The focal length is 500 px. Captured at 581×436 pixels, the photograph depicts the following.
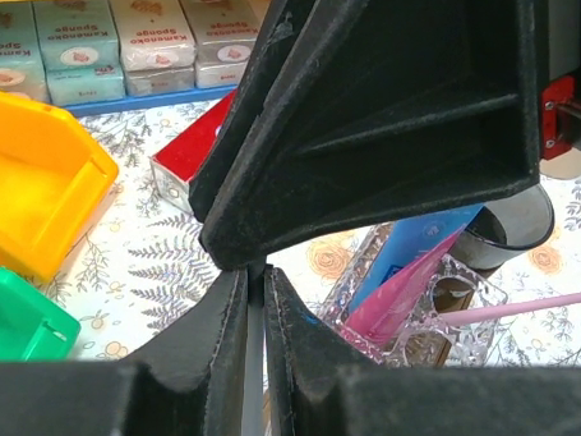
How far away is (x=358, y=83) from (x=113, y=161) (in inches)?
13.90

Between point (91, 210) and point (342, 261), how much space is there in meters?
0.22

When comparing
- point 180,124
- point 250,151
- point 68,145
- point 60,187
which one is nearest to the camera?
point 250,151

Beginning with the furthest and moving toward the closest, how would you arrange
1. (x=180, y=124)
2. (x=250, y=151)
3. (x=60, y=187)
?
1. (x=180, y=124)
2. (x=60, y=187)
3. (x=250, y=151)

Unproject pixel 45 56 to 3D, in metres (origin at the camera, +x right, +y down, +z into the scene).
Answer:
(-0.224, -0.147, 0.442)

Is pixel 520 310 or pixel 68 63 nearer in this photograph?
pixel 520 310

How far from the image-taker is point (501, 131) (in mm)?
116

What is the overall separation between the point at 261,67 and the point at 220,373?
81 mm

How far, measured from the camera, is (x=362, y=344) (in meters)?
0.29

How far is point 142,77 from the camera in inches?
18.97

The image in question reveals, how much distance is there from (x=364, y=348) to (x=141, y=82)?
341mm

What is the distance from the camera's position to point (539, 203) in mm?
355

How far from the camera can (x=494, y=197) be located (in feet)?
0.40

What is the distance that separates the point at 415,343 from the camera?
303 mm

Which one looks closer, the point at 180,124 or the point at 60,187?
the point at 60,187

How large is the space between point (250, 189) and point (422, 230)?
0.19m

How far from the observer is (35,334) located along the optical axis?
1.148 ft

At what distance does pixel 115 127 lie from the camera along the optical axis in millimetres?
489

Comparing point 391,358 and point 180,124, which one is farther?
point 180,124

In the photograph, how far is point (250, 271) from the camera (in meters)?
0.13

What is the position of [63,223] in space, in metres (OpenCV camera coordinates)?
(-0.175, 0.004, 0.376)

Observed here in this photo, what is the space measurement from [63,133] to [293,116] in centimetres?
34.3

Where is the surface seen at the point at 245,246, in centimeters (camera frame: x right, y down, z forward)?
(-1.1, 0.7, 12.6)
